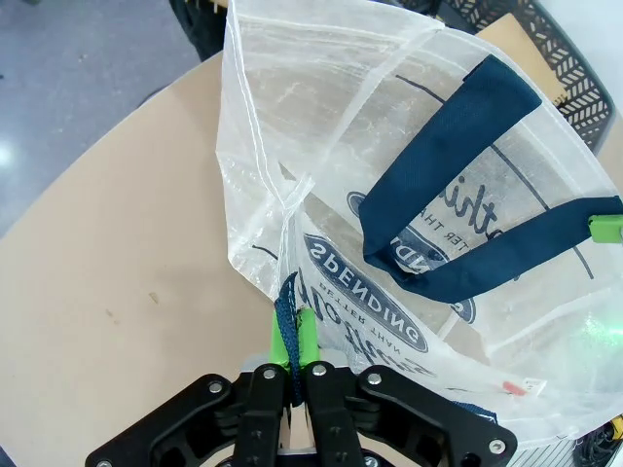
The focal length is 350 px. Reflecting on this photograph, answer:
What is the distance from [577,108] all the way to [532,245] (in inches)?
14.84

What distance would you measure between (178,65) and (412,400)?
1.506 metres

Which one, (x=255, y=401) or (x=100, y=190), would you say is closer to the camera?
(x=255, y=401)

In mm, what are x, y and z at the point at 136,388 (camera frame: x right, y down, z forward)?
(-191, 165, 331)

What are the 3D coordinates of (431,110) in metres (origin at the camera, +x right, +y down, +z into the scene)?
(0.067, -0.072, 0.181)

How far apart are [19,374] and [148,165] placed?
0.315 meters

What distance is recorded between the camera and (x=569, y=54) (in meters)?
0.346

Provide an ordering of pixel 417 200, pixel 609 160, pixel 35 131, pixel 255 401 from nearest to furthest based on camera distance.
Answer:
pixel 255 401 < pixel 417 200 < pixel 609 160 < pixel 35 131

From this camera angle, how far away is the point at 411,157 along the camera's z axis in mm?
203

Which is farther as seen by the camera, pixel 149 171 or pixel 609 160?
pixel 609 160

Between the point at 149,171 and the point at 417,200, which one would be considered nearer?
the point at 417,200

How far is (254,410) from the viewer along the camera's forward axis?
86 millimetres

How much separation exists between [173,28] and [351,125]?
149.6cm

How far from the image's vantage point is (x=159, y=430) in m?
0.078

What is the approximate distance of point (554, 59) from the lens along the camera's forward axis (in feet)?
1.222

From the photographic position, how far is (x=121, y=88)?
1230 mm

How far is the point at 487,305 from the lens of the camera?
0.260 metres

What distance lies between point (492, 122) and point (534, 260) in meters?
0.103

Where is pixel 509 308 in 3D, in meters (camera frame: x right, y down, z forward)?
(0.165, 0.058, 0.257)

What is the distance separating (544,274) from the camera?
0.219 m

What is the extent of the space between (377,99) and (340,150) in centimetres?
5.0

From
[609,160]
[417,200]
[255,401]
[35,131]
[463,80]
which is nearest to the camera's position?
[255,401]

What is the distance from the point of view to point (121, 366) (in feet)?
1.086
